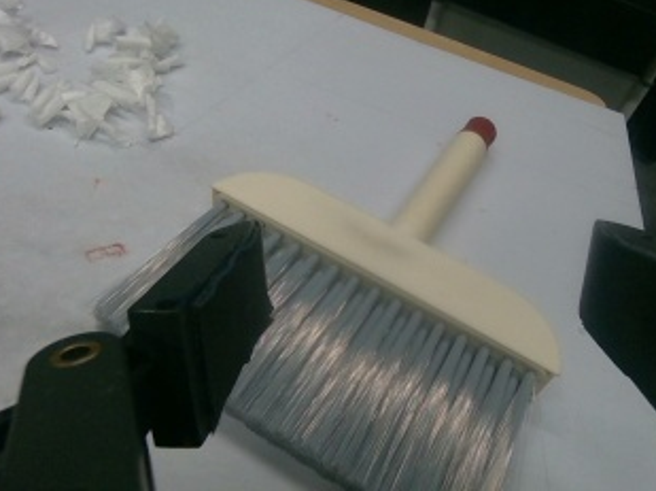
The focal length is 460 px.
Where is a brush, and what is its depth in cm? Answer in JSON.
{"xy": [400, 368], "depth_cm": 17.3}
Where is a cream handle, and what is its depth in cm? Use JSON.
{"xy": [417, 219], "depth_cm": 24.5}
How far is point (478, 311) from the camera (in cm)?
18.8
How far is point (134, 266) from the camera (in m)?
0.19
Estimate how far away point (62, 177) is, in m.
0.21
